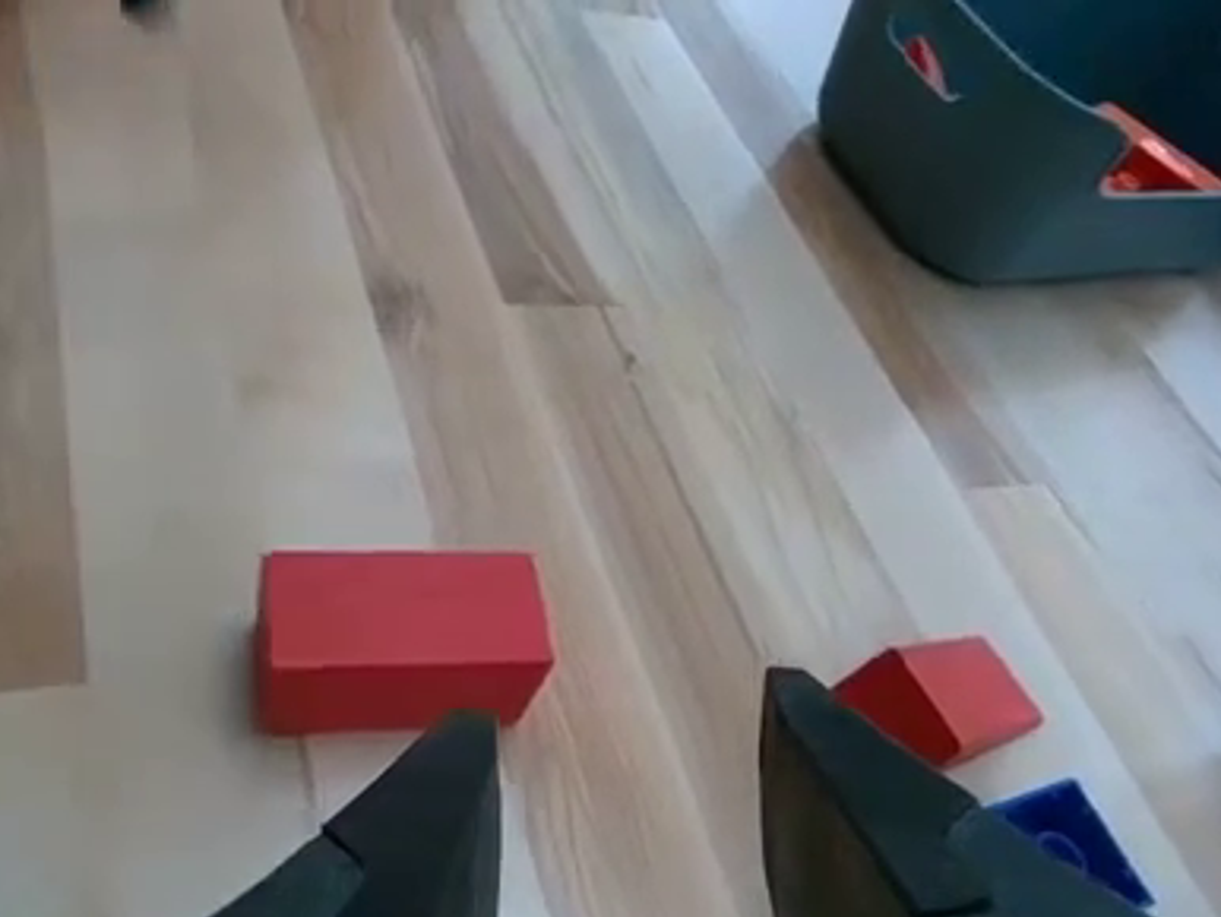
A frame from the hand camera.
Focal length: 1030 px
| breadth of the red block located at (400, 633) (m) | 0.038 |
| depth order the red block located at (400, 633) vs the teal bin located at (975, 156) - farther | teal bin |
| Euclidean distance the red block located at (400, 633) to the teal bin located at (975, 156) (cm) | 28.4 |
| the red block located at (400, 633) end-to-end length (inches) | 2.4 |
